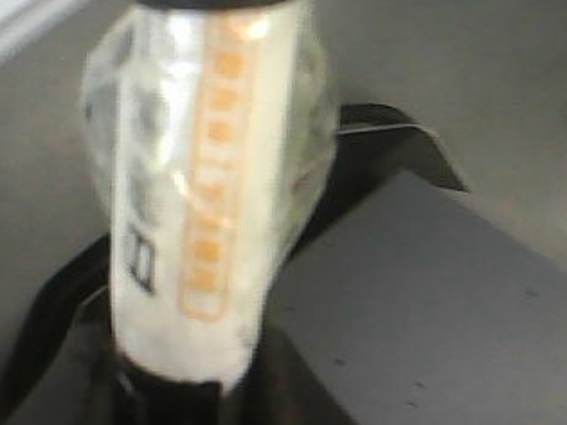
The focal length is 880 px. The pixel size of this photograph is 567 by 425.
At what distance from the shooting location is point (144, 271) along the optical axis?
95mm

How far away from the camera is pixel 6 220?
0.925 meters

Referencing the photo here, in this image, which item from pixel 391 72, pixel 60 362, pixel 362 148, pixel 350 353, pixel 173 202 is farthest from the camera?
pixel 391 72

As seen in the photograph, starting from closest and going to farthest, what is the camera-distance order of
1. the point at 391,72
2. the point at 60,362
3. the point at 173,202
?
1. the point at 173,202
2. the point at 60,362
3. the point at 391,72

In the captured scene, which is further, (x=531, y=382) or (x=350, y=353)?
(x=350, y=353)

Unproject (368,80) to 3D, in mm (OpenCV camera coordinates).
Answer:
(99, -156, 1054)

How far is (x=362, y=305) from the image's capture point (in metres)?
0.770

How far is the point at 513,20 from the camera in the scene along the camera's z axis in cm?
111.1

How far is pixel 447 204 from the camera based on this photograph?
81.8 cm

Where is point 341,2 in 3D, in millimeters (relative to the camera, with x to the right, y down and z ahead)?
(65, -241, 1026)

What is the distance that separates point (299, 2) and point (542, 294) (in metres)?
0.637

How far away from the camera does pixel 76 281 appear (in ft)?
3.042

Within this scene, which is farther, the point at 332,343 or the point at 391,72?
the point at 391,72

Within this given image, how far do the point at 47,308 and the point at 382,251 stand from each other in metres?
0.368

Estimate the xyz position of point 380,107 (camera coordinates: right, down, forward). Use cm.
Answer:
(11.1, -12.2, 103.5)

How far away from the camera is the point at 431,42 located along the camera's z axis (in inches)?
42.35

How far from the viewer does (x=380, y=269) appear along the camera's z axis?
0.794 metres

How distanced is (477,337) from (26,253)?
19.45 inches

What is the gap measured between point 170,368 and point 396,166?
84.0 cm

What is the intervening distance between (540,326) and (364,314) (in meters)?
0.149

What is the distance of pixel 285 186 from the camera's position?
9.5 centimetres

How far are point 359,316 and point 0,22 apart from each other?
54.1 cm

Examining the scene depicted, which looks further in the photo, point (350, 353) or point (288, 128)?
point (350, 353)
